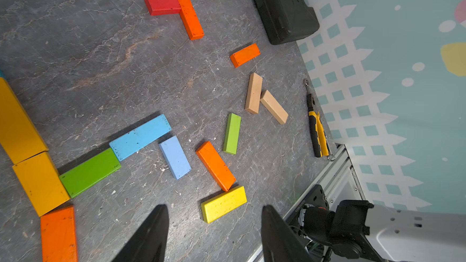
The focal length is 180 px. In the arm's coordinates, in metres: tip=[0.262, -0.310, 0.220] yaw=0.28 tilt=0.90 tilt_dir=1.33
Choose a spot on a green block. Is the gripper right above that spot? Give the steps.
Green block: pixel (81, 178)
Spot straight below the gripper: (140, 185)
Gap right in the picture ≈ -0.073 m
Gap up in the picture ≈ 0.012 m
Picture right, in the arm's axes = (cos(yaw), sin(yaw)) = (cos(0.28), sin(0.28)) = (0.961, 0.276)
Picture up, in the arm's axes = (-sin(yaw), cos(yaw)) = (-0.276, 0.961)
Move = gap right · picture right + gap up · picture up = -0.073 · (0.961, 0.276) + 0.012 · (-0.276, 0.961) = (-0.073, -0.009) m
Target = tip + move = (0.262, -0.310) + (-0.073, -0.009) = (0.189, -0.319) m
Distance to move = √((-0.073)² + (-0.009)²) = 0.074 m
Lined up (within 0.02 m)? 0.074 ≥ 0.02, so no
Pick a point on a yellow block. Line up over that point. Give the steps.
Yellow block: pixel (215, 207)
Spot straight below the gripper: (140, 185)
Gap right in the picture ≈ 0.122 m
Gap up in the picture ≈ -0.038 m
Picture right, in the arm's axes = (cos(yaw), sin(yaw)) = (cos(0.28), sin(0.28)) = (0.961, 0.276)
Picture up, in the arm's axes = (-sin(yaw), cos(yaw)) = (-0.276, 0.961)
Move = gap right · picture right + gap up · picture up = 0.122 · (0.961, 0.276) + (-0.038) · (-0.276, 0.961) = (0.128, -0.003) m
Target = tip + move = (0.262, -0.310) + (0.128, -0.003) = (0.390, -0.313) m
Distance to move = √(0.128² + (-0.003)²) = 0.128 m
Lined up already (within 0.02 m)? 0.128 ≥ 0.02, so no
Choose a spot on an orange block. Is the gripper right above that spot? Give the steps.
Orange block: pixel (206, 153)
Spot straight below the gripper: (140, 185)
Gap right in the picture ≈ 0.104 m
Gap up in the picture ≈ 0.047 m
Picture right, in the arm's axes = (cos(yaw), sin(yaw)) = (cos(0.28), sin(0.28)) = (0.961, 0.276)
Picture up, in the arm's axes = (-sin(yaw), cos(yaw)) = (-0.276, 0.961)
Move = gap right · picture right + gap up · picture up = 0.104 · (0.961, 0.276) + 0.047 · (-0.276, 0.961) = (0.087, 0.074) m
Target = tip + move = (0.262, -0.310) + (0.087, 0.074) = (0.349, -0.236) m
Distance to move = √(0.087² + 0.074²) = 0.114 m
Lined up (within 0.02 m)? 0.114 ≥ 0.02, so no
